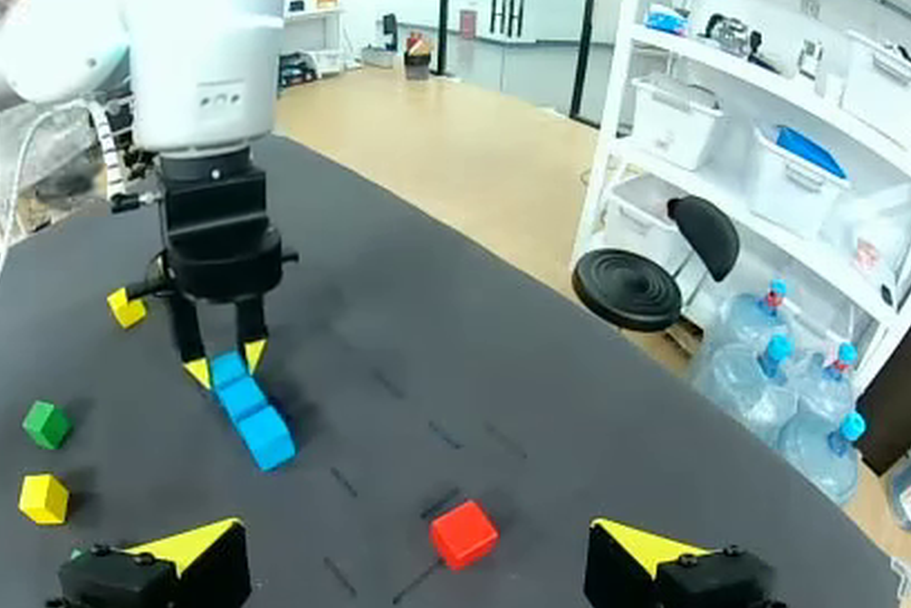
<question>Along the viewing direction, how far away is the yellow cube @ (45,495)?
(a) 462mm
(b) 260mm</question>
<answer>b</answer>
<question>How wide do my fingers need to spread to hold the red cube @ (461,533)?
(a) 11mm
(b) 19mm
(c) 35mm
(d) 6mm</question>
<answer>c</answer>
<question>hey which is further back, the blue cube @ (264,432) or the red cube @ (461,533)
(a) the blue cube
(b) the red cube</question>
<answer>a</answer>
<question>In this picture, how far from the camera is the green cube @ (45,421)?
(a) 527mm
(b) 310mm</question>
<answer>b</answer>
